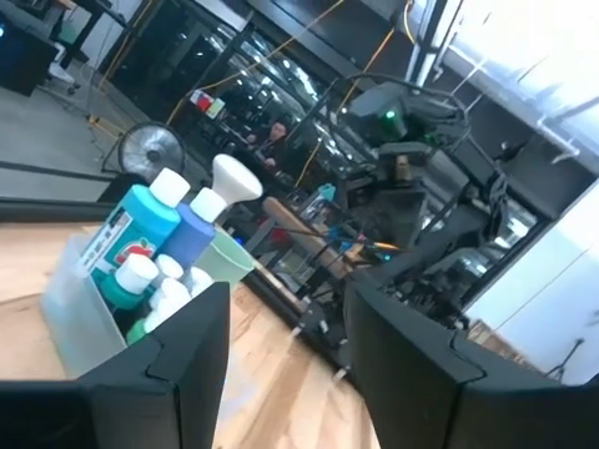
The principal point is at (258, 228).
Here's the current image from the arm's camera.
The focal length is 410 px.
Q: How many cm is the bottle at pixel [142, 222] from the camera along each axis? The axes are x right, y down, z forward; give signed x, y, z.
A: (-9.2, -0.5, 32.4)
